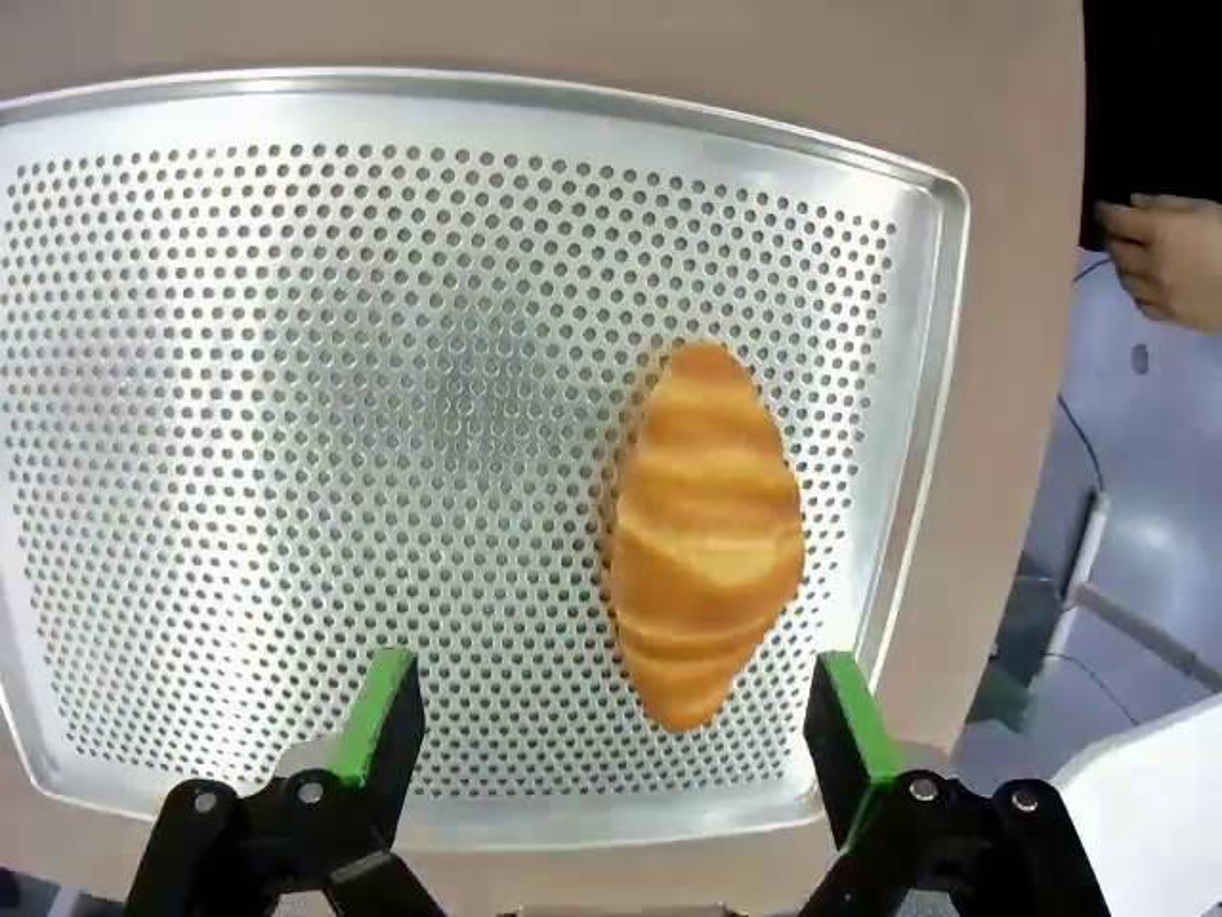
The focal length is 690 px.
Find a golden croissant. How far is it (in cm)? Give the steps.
Position in the image: (707, 533)
Edge pixels: (614, 531), (802, 544)
Apparent size = √((802 − 614)² + (544 − 531)²) = 188 px
Physical size ≈ 6.3 cm
Distance from the camera = focal length × physical size ÷ apparent size = 690 × 6.3 ÷ 188 = 23.1 cm
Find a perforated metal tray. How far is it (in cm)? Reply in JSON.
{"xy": [340, 325], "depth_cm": 21.5}
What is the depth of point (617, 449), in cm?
24.9
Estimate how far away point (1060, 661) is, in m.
1.532
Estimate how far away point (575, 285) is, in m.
0.227
